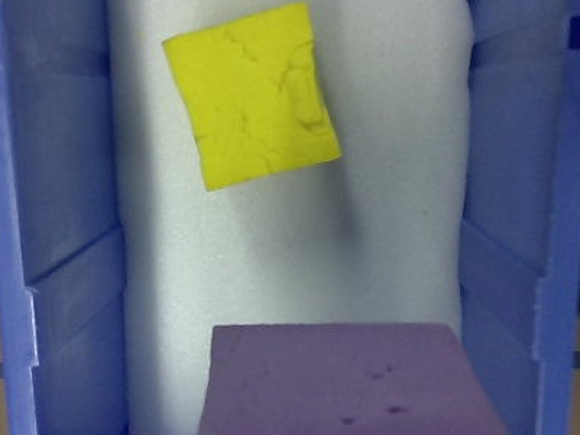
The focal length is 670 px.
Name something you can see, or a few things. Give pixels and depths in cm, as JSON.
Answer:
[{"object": "yellow block", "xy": [249, 93], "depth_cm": 25.7}]

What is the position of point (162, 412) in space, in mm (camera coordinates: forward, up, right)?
(347, -101, -66)

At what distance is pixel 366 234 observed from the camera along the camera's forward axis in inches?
12.97

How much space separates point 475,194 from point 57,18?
0.637ft

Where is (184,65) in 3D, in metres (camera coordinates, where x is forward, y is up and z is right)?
(0.255, 0.058, -0.040)

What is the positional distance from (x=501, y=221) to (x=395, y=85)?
3.33 inches

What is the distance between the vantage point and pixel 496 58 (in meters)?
0.277

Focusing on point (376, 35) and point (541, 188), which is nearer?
point (541, 188)

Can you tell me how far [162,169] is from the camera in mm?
324

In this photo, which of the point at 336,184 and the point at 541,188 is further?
the point at 336,184

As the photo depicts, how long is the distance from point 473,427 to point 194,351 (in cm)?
23.9

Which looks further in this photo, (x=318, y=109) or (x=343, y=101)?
(x=343, y=101)

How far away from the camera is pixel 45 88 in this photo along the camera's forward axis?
247 millimetres

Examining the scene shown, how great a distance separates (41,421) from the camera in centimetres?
24.5

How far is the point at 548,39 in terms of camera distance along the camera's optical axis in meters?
0.223

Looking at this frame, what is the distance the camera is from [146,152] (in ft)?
1.057

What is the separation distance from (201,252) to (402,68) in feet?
0.430

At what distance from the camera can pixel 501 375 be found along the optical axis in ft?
0.896
